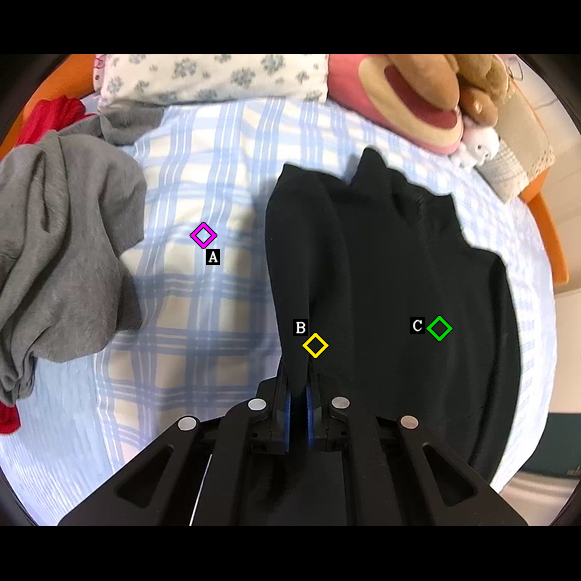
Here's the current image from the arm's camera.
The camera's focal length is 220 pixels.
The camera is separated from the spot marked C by 212 millimeters.
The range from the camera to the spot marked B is 157 millimeters.
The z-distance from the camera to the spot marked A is 203 millimeters.
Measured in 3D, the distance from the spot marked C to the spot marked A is 272 millimeters.
